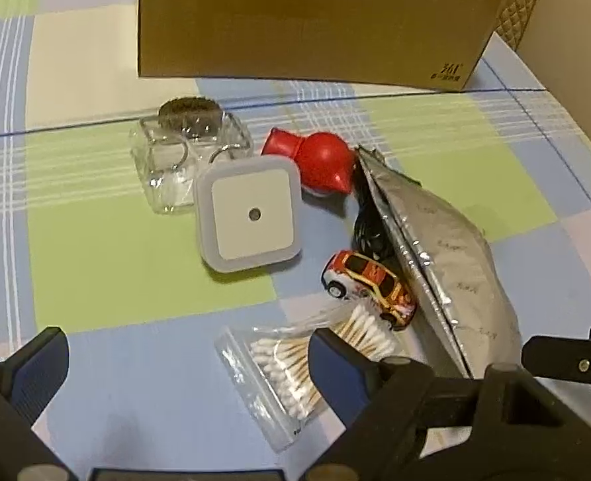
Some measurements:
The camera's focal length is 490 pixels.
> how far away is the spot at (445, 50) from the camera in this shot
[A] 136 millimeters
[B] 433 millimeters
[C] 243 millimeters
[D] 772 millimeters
[B]
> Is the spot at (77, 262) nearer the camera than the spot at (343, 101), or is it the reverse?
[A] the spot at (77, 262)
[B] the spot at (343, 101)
[A]
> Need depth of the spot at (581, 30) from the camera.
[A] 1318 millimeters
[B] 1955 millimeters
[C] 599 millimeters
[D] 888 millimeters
[D]
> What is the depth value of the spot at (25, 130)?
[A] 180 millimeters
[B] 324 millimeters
[B]
